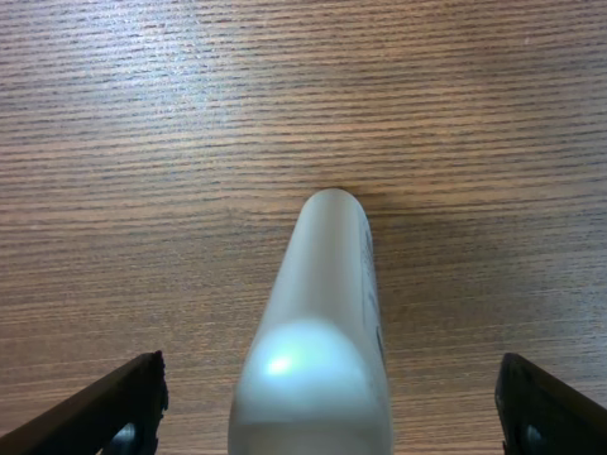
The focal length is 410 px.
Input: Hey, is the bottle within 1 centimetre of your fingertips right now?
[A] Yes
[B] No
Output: B
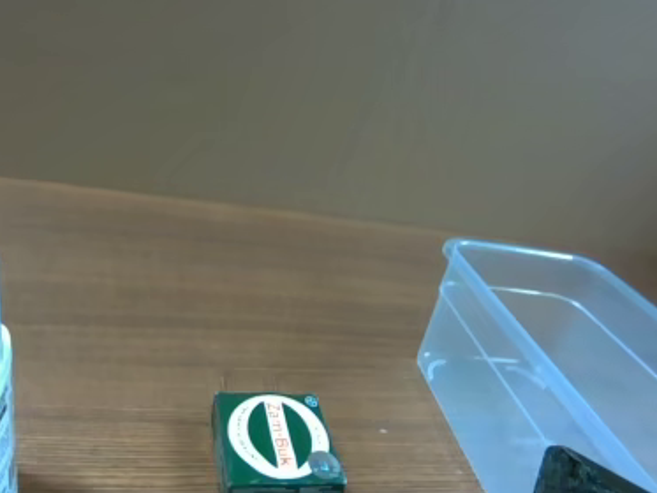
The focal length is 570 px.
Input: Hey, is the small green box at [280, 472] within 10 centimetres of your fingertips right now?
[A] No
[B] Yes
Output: A
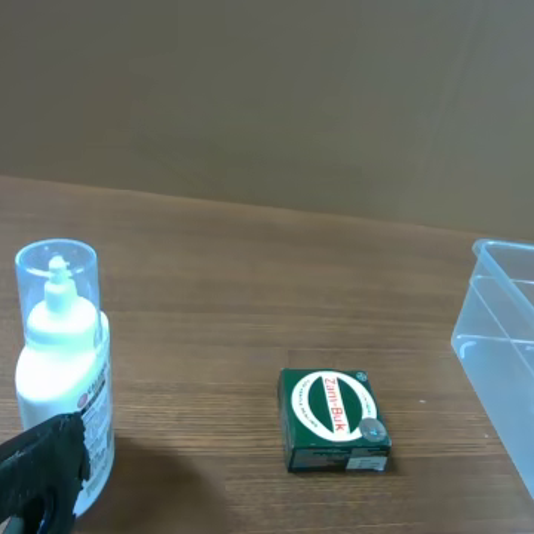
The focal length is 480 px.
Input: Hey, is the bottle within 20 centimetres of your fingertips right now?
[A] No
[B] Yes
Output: B
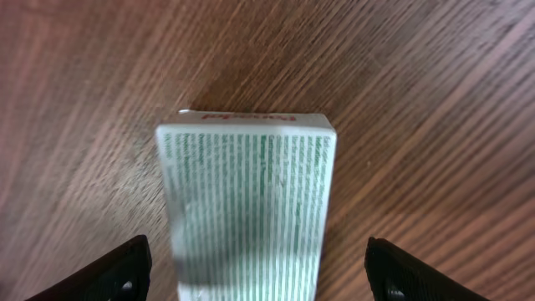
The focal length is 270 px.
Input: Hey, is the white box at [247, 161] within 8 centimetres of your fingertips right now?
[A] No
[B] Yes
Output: B
